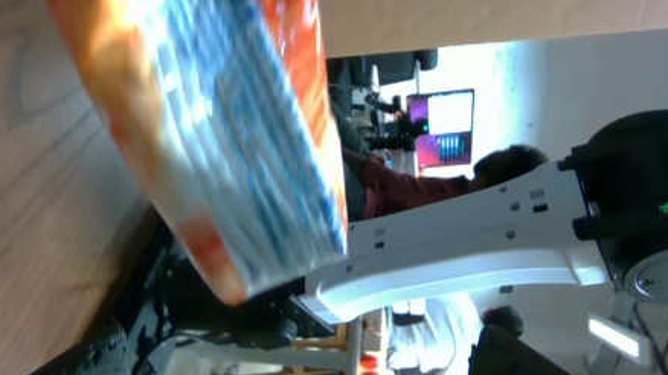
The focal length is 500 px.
Is the packet near [223, 116] more than 100 mm from where the picture was taken?
Nope
Which is closer to where the photo was taken from, the spot at pixel [371, 284] or the spot at pixel [533, 249]? Use a full sentence.
Between the spot at pixel [371, 284] and the spot at pixel [533, 249], the one more in the foreground is the spot at pixel [533, 249].
What is the distance between the camera and the spot at pixel [494, 279]? Use a full sentence.
The z-distance from the camera to the spot at pixel [494, 279] is 312 mm.
How far is the spot at pixel [98, 67] from where the picture was taken? Use a full sentence.
By my estimate, the spot at pixel [98, 67] is 68 mm from the camera.
Could you estimate how much farther the spot at pixel [537, 70] is from the camera than the spot at pixel [275, 115]? Use a full sentence.
The front-to-back separation from the spot at pixel [275, 115] back to the spot at pixel [537, 70] is 2225 mm.
